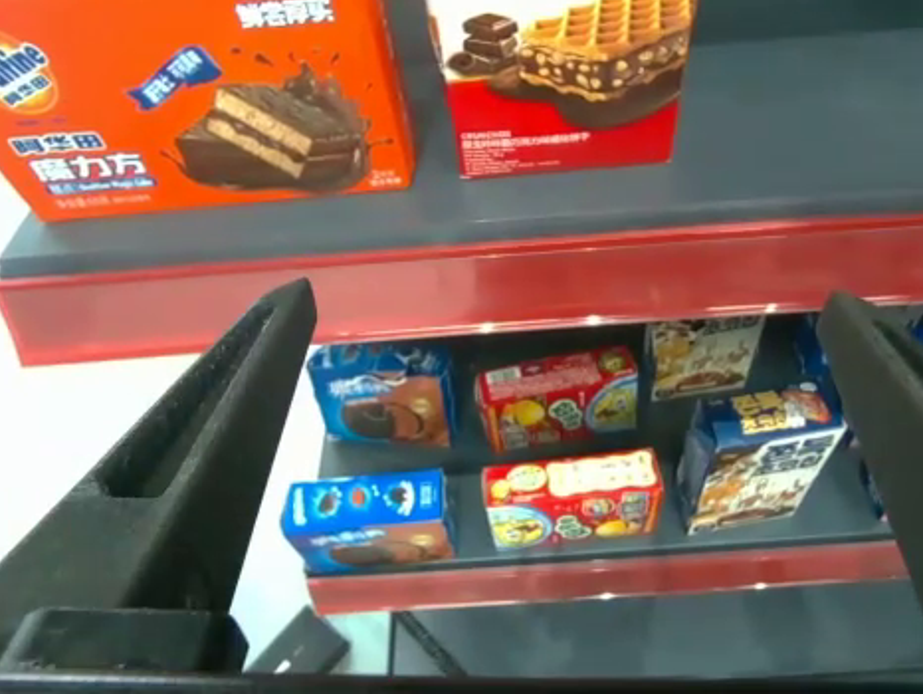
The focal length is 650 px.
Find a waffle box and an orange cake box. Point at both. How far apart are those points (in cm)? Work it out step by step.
Waffle box: pixel (561, 50), depth ≈ 23.3 cm
Orange cake box: pixel (151, 96), depth ≈ 23.2 cm
Gap in the image plane ≈ 14.9 cm
Depth gap = 23.3 - 23.2 = 0.1 cm
Total distance = √(gap in the image plane² + depth gap²) = √(14.9² + 0.1²) = 14.9 cm
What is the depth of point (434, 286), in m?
0.268
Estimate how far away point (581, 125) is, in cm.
26.0
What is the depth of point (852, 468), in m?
0.590
